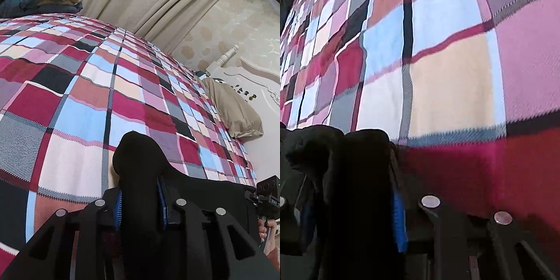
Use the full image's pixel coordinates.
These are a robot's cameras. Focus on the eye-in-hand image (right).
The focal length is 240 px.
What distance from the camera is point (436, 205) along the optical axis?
0.273 feet

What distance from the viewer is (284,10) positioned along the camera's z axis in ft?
2.84

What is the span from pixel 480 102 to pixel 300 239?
0.10 meters

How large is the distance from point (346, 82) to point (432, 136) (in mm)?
150

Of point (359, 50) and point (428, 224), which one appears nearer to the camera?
point (428, 224)

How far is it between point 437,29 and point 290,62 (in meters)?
0.53

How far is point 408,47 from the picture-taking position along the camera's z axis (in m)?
0.18

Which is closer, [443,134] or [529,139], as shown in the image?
[529,139]

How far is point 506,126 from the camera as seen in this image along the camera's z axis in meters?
0.11

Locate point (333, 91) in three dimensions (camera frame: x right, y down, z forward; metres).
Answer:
(-0.105, -0.059, 0.279)

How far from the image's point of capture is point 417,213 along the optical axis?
82mm

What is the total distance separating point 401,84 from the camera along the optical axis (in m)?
0.18

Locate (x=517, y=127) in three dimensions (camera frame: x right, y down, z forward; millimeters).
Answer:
(46, -4, 107)

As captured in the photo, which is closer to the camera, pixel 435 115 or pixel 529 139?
pixel 529 139

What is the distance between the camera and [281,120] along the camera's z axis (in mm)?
482

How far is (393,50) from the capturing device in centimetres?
19.3

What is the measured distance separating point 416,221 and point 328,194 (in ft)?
0.12
